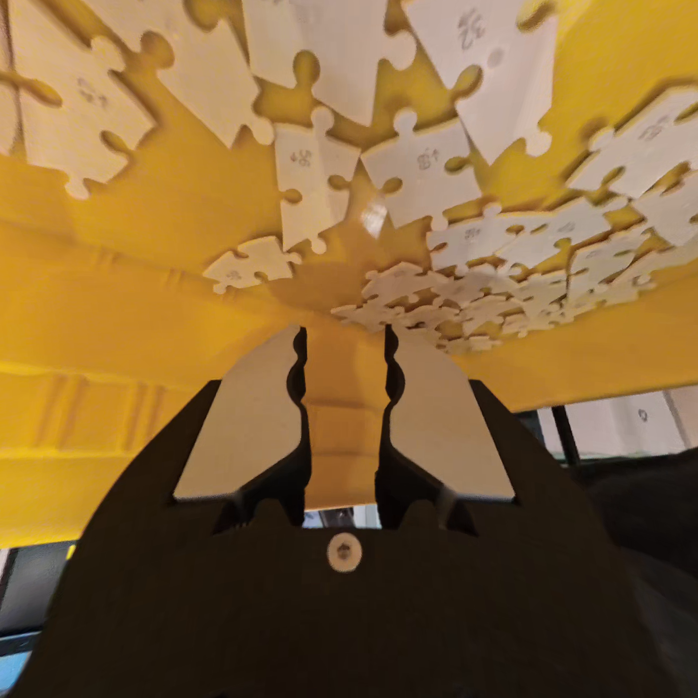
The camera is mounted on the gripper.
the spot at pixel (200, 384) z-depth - 123 mm
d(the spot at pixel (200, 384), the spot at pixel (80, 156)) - 80 mm
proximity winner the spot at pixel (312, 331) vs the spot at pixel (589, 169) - the spot at pixel (589, 169)
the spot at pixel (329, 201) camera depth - 92 mm
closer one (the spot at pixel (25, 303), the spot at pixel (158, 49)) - the spot at pixel (158, 49)
